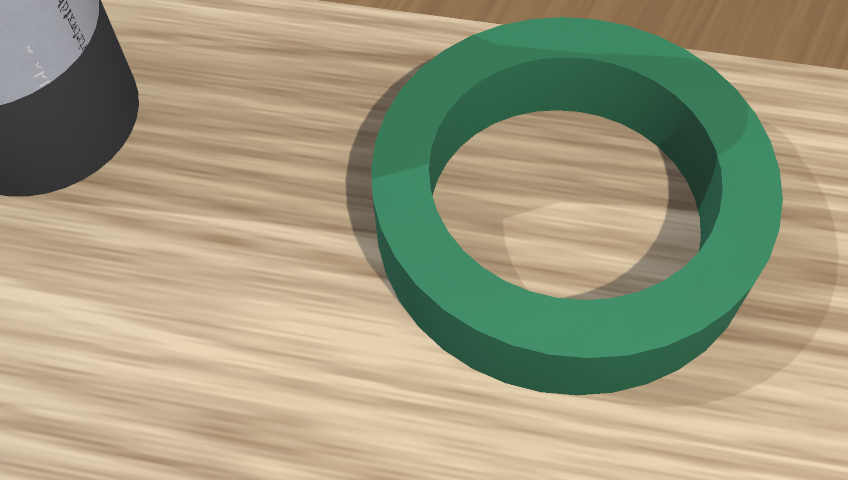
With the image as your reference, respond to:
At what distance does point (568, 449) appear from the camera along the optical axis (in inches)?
9.33

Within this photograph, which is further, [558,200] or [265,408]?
[558,200]

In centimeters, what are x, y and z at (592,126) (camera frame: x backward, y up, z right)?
(-28.6, 3.4, 5.0)

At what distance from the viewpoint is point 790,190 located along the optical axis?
274 mm

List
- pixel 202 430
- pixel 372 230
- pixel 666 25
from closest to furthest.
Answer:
pixel 202 430 < pixel 372 230 < pixel 666 25

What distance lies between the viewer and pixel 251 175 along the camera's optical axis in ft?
0.917

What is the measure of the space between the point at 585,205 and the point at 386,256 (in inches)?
2.43

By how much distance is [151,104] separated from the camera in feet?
0.962

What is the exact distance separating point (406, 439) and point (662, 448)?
0.063 meters

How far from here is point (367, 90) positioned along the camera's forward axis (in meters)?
0.295

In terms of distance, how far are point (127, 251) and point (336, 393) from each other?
74 millimetres

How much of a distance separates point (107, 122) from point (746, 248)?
7.00 inches

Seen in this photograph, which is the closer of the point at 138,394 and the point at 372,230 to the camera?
the point at 138,394

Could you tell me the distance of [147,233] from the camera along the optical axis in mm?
270

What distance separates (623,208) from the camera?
0.272 meters

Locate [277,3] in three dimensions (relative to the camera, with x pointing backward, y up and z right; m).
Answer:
(-0.313, 0.077, -0.048)

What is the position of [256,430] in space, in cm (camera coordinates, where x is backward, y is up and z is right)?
(-24.1, -4.8, -4.2)

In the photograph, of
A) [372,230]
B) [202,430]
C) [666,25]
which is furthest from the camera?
[666,25]

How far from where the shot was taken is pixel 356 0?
66.0cm

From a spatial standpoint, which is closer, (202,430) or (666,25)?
(202,430)

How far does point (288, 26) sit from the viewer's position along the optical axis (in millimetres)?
308

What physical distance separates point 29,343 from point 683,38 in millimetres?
501
